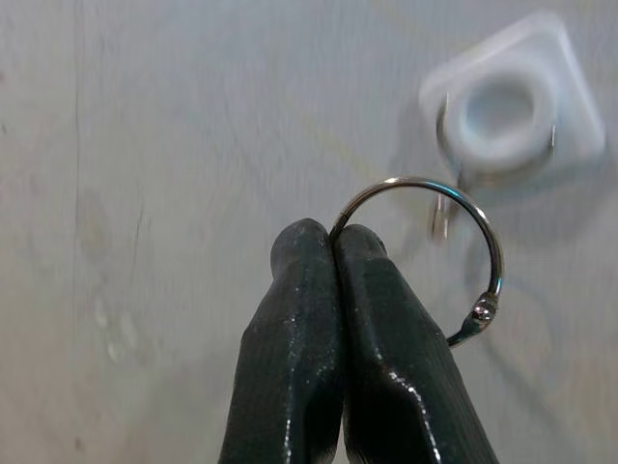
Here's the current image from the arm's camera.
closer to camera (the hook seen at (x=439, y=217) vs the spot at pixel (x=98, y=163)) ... The hook seen at (x=439, y=217).
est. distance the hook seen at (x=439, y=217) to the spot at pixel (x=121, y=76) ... 23 cm.
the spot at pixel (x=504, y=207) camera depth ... 12 cm.
